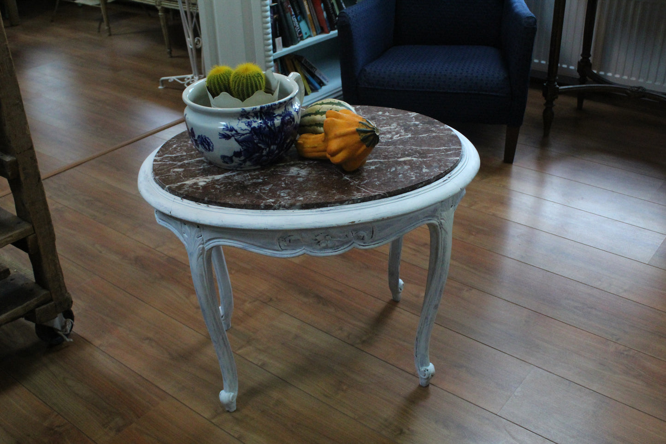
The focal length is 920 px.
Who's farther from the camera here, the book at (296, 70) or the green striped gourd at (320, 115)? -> The book.
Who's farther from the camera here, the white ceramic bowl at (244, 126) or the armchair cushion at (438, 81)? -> The armchair cushion.
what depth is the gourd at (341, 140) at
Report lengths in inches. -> 71.1 in.
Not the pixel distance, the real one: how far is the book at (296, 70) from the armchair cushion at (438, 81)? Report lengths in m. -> 0.735 m.
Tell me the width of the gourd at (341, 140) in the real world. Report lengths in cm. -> 11.9 cm.
